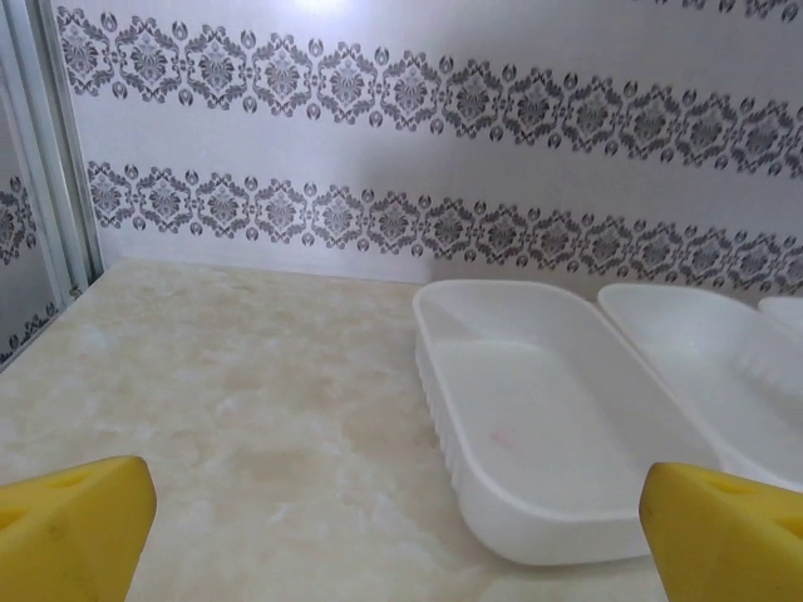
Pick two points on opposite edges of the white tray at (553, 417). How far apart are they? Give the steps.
Physical size ~ 24.7 cm
Opposite edges: (434, 284), (641, 554)
Size in pixels = sqrt((641 - 434)**2 + (554 - 284)**2) = 340 px
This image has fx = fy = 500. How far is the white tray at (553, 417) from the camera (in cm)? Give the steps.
Distance = focal length * physical size / size in pixels = 500 * 24.7 / 340 = 36.3 cm
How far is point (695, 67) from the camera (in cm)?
45.9
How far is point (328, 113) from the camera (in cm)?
47.1
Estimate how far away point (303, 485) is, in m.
0.317
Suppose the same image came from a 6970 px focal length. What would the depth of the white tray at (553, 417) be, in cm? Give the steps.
Distance = focal length * physical size / size in pixels = 6970 * 24.7 / 340 = 506.4 cm
